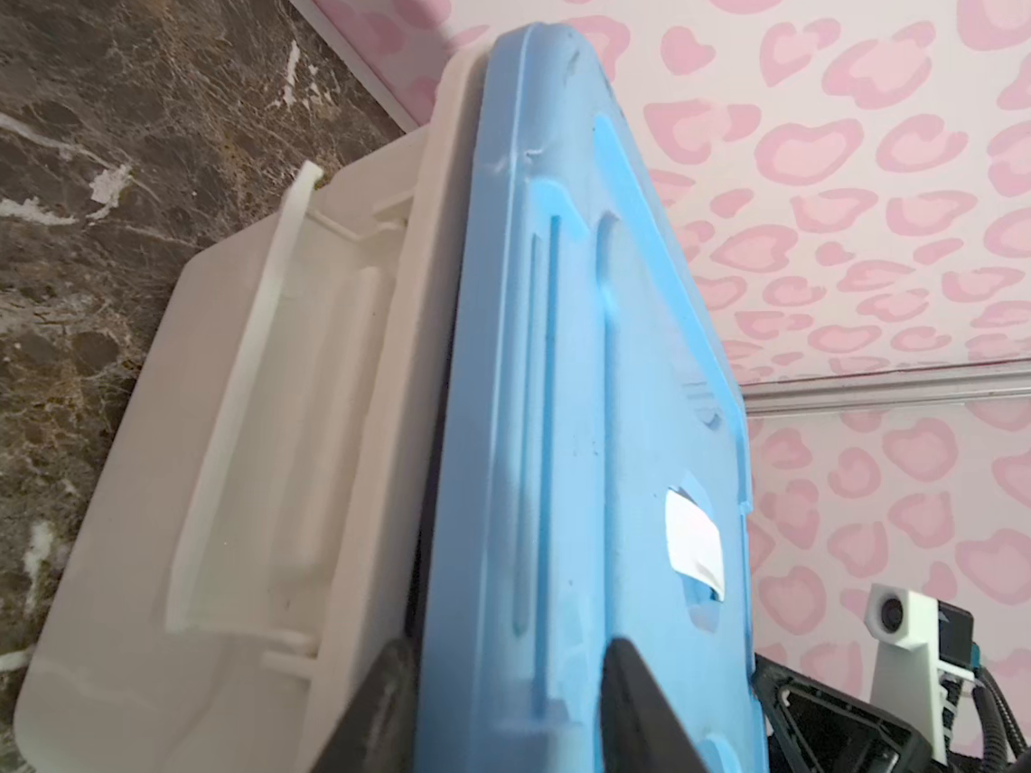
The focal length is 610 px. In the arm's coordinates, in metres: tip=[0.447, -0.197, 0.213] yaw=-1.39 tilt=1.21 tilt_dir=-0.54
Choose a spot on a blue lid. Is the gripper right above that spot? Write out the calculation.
Blue lid: pixel (621, 403)
Where the gripper would land: (499, 677)
Offset right in the image ≈ 0.074 m
Offset up in the image ≈ 0.053 m
Image right, in the arm's axes = (cos(yaw), sin(yaw)) = (cos(-1.39), sin(-1.39)) = (0.180, -0.984)
Image up, in the arm's axes = (-sin(yaw), cos(yaw)) = (0.984, 0.180)
Move = offset right × image right + offset up × image up = 0.074 × (0.180, -0.984) + 0.053 × (0.984, 0.180) = (0.065, -0.063) m
Target = tip + move = (0.447, -0.197) + (0.065, -0.063) = (0.512, -0.260) m
Length of the move = √(0.065² + (-0.063)²) = 0.091 m
Lined up (within 0.02 m)? 0.091 ≥ 0.02, so no
